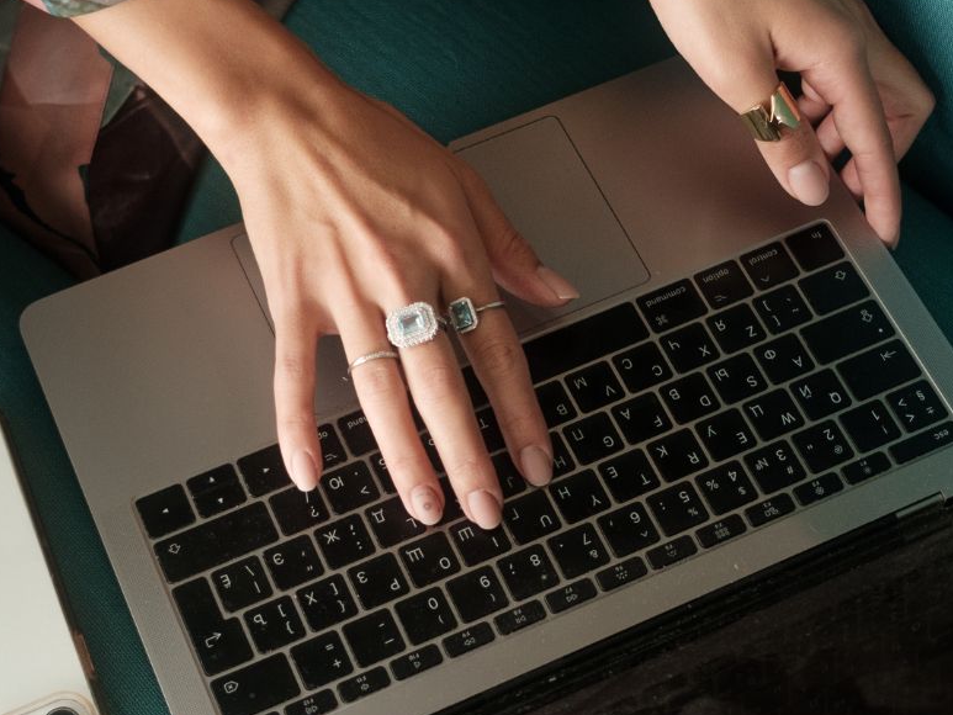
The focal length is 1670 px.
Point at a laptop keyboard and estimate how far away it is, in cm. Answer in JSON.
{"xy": [608, 508], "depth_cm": 58.0}
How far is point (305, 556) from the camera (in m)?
0.57
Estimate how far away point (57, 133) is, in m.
0.66
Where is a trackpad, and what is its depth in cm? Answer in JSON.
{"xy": [538, 215], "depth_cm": 63.8}
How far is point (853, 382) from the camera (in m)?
0.60
